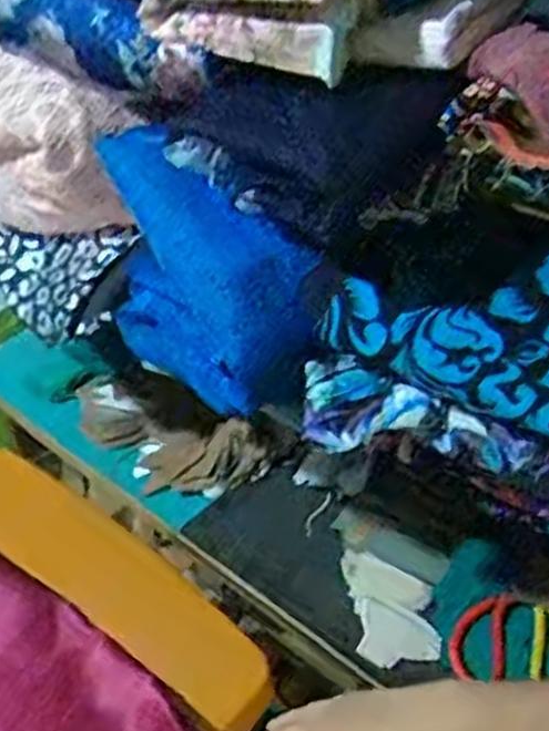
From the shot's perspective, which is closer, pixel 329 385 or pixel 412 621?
pixel 329 385

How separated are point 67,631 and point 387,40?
549 millimetres

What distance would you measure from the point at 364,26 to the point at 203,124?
0.205 meters

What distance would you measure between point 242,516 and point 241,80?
50.5cm

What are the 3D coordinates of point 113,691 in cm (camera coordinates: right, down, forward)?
(-12.8, 26.0, 68.2)

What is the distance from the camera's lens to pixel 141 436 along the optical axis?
3.676 ft

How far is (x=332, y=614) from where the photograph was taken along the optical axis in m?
0.860

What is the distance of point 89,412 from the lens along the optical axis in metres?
1.157

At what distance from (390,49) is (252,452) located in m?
0.587

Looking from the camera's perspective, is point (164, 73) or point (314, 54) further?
point (164, 73)

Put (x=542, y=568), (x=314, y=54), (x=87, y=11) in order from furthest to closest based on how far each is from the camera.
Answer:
(x=542, y=568) > (x=87, y=11) > (x=314, y=54)

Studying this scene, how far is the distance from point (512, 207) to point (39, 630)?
0.539 m

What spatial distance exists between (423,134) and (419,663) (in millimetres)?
504

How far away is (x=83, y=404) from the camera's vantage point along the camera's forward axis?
1.167 m

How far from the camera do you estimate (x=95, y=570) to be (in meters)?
0.938

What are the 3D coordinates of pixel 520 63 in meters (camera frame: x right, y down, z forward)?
(0.138, -0.169, 0.483)

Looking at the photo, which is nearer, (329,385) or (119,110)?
(329,385)

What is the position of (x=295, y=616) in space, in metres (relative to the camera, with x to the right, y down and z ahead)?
(0.023, 0.266, 0.905)

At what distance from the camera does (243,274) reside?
70.7 cm

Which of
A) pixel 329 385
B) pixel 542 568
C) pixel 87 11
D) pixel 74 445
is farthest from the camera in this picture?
pixel 74 445

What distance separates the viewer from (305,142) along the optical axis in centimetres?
63.5

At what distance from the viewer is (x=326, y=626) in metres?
0.862

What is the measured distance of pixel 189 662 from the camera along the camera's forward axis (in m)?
0.898
